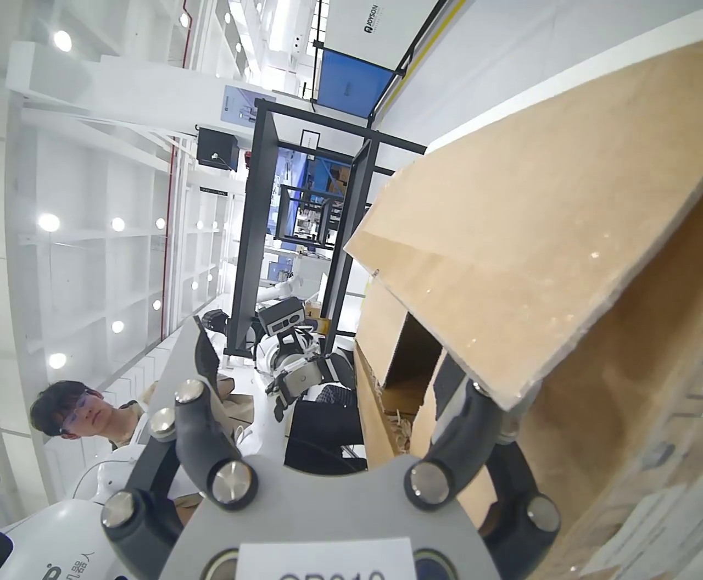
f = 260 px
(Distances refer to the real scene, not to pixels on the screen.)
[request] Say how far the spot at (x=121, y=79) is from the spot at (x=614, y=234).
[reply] Approx. 15.1 ft.
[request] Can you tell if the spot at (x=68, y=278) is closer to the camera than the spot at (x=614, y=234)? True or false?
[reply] False.
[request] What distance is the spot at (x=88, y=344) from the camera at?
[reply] Approx. 13.1 ft.
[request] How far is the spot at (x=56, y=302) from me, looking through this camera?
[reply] Approx. 11.2 ft.
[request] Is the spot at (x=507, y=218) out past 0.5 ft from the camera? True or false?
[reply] False.
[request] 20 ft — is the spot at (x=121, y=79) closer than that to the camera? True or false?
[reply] True.
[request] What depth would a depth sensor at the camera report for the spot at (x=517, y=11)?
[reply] Approx. 4.0 ft.
